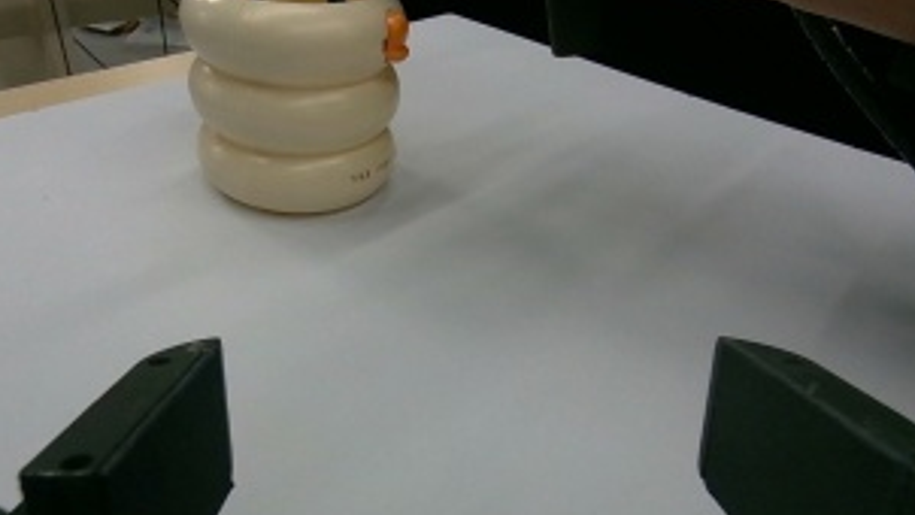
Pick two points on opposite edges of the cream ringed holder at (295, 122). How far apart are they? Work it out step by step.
True size ≈ 9.8 cm
Edges: (189, 90), (398, 90)
Size in pixels = 398 - 189 = 209 px
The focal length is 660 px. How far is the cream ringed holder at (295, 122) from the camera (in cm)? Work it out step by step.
Distance = focal length · true size / size in pixels = 660 · 9.8 / 209 = 30.9 cm
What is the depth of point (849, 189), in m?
0.41
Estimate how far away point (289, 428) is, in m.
0.23
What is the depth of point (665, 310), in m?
0.30
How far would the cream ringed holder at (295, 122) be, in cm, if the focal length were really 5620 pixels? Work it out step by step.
Distance = focal length · true size / size in pixels = 5620 · 9.8 / 209 = 263.5 cm
